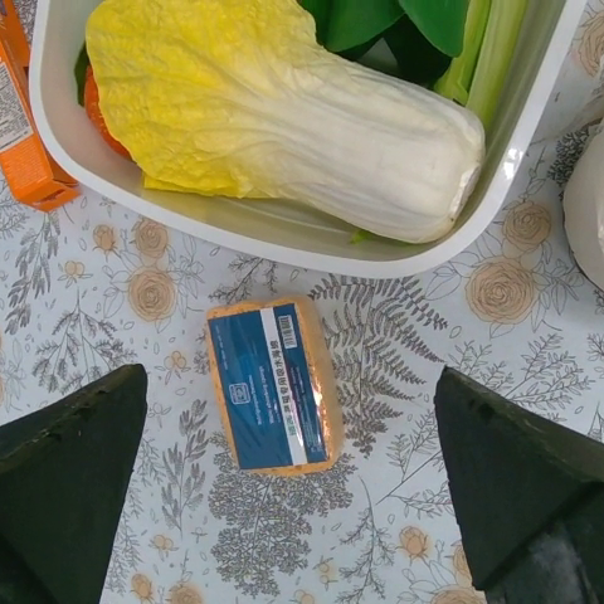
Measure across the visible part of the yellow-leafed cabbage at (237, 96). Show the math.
Real size: about 20.3 cm
Edge pixels: (92, 66), (484, 149)
Size in pixels = sqrt((484 - 92)^2 + (149 - 66)^2) = 401 px
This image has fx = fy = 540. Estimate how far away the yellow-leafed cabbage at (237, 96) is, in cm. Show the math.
Depth = focal length * real size / size in pixels = 540 * 20.3 / 401 = 27.3 cm
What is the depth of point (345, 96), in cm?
25.2
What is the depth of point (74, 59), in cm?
32.1
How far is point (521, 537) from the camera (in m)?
0.090
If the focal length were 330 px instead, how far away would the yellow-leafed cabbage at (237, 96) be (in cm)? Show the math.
Depth = focal length * real size / size in pixels = 330 * 20.3 / 401 = 16.7 cm
